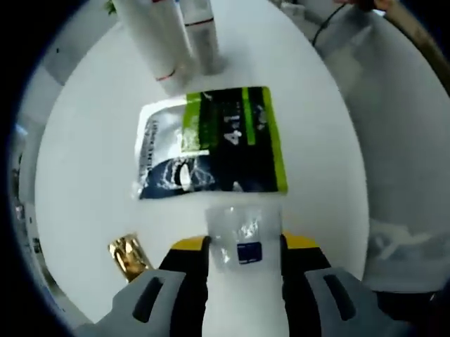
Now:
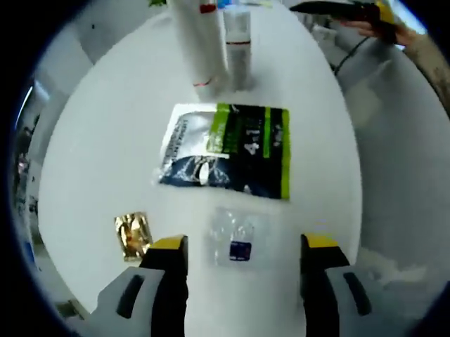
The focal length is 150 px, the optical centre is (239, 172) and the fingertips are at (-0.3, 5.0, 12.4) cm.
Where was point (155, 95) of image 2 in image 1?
[120, 103]
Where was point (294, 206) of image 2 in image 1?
[292, 197]
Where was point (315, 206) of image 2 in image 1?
[317, 191]
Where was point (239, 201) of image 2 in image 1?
[231, 202]
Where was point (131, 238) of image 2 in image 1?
[129, 263]
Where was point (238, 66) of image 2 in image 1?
[202, 48]
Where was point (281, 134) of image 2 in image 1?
[264, 115]
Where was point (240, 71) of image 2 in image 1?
[206, 54]
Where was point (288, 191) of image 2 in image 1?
[285, 179]
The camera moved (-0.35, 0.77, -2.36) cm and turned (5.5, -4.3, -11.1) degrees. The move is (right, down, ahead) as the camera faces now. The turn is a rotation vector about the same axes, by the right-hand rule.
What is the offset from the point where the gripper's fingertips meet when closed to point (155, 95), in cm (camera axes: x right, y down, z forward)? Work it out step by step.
Match in image 1: (120, 103)
Lens distortion: too large to triangulate
Estimated depth ≈ 20.4 cm
Right of the camera ≈ -14.7 cm
Down from the camera ≈ -13.4 cm
Offset = (right, down, depth) - fingertips = (-14.7, -13.4, 20.4) - (-0.3, 5.0, 12.4) = (-14.4, -18.4, 8.0) cm
Is that point where the fingertips would close? no
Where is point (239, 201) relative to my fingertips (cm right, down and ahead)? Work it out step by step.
Match in image 1: (231, 202)
Lens distortion: small
Without the rotation = (231, 202) rotated by (-5.5, 4.3, 11.1) degrees = (235, 216)
Disparity in y = 216 - 201 = 15 px
Pixels from centre = 216 - 172 = 44 px
Depth = (focal length × move down - pixels from centre × move ahead) / disparity = (150 × 0.77 - 44 × (-2.36)) / 15 = (115.5 - (-103.84)) / 15 = 219.34 / 15 = 14.6 cm
Right of the camera = (x - centre x) × depth / focal length = (239 - 239) × 14.6 / 150 = 0.0 cm
Down from the camera = (y - centre y) × depth / focal length = (201 - 172) × 14.6 / 150 = 2.8 cm
Offset = (right, down, depth) - fingertips = (0.0, 2.8, 14.6) - (-0.3, 5.0, 12.4) = (0.3, -2.2, 2.2) cm
Is that point where the fingertips would close? no
